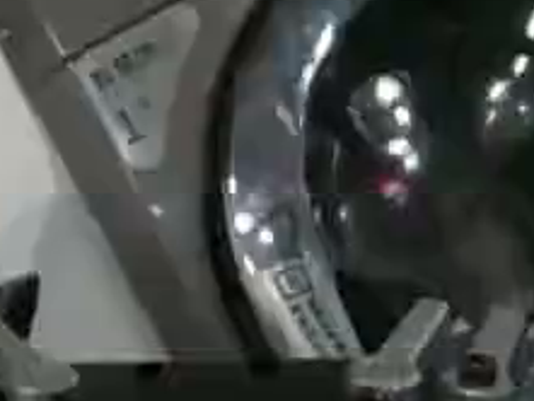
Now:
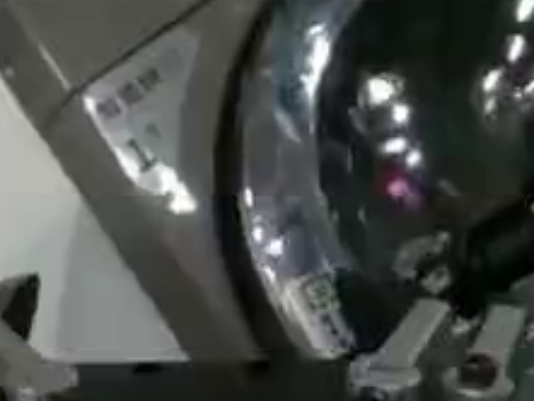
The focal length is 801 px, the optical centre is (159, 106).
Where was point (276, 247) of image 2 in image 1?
[265, 237]
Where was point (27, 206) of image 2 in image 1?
[1, 189]
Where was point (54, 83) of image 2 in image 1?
[48, 47]
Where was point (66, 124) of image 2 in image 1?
[56, 89]
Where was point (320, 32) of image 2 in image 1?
[322, 26]
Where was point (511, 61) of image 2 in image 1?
[516, 76]
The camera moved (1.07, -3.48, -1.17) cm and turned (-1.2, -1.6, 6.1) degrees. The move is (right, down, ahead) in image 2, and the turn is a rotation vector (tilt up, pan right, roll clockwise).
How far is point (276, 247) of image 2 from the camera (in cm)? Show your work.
In image 1: (265, 237)
Lens distortion: small
Without the rotation = (265, 237) rotated by (1.2, 1.6, -6.1) degrees = (300, 207)
Shift in y = 207 − 247 = -40 px
Pixels from centre = 207 − 106 = 101 px
Depth = (focal length × move down − pixels from centre × move ahead) / shift = (801 × (-3.48) − 101 × (-1.17)) / (-40) = (-2787.48 − (-118.17)) / (-40) = -2669.31 / (-40) = 66.7 cm
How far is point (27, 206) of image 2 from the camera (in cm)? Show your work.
In image 1: (1, 189)
Lens distortion: small
Without the rotation = (1, 189) rotated by (1.2, 1.6, -6.1) degrees = (33, 187)
Shift in y = 187 − 206 = -19 px
Pixels from centre = 187 − 106 = 81 px
Depth = (focal length × move down − pixels from centre × move ahead) / shift = (801 × (-3.48) − 81 × (-1.17)) / (-19) = (-2787.48 − (-94.77)) / (-19) = -2692.71 / (-19) = 141.7 cm
